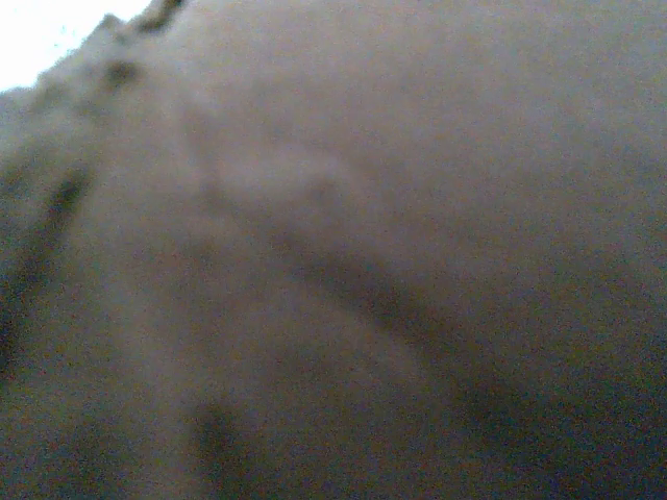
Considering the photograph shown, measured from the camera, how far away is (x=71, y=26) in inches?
5.77

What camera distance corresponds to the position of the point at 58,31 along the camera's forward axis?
147 millimetres

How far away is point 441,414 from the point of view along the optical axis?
4.9cm

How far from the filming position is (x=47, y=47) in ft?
0.482

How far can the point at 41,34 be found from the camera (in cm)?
14.8
